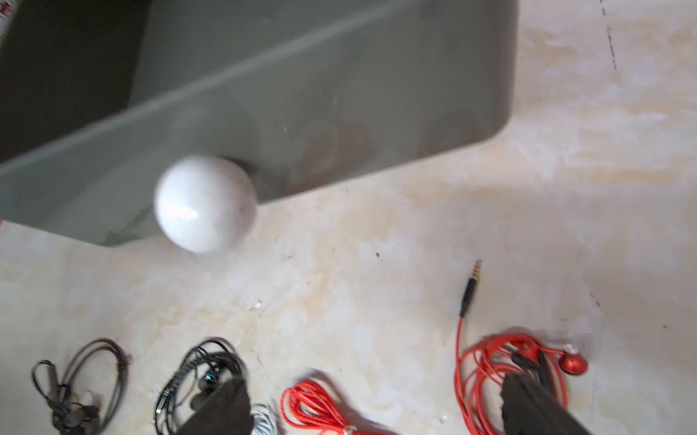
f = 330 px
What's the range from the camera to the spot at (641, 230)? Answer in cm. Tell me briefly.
The spot at (641, 230) sits 20.3 centimeters from the camera.
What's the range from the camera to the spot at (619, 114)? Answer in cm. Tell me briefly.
The spot at (619, 114) sits 23.2 centimeters from the camera.
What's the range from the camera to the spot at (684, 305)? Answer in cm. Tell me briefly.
The spot at (684, 305) sits 18.2 centimeters from the camera.
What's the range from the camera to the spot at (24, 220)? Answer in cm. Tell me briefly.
The spot at (24, 220) sits 13.8 centimeters from the camera.
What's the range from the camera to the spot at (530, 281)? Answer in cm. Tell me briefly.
The spot at (530, 281) sits 22.0 centimeters from the camera.
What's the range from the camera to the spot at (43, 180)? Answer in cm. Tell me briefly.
The spot at (43, 180) sits 11.3 centimeters from the camera.
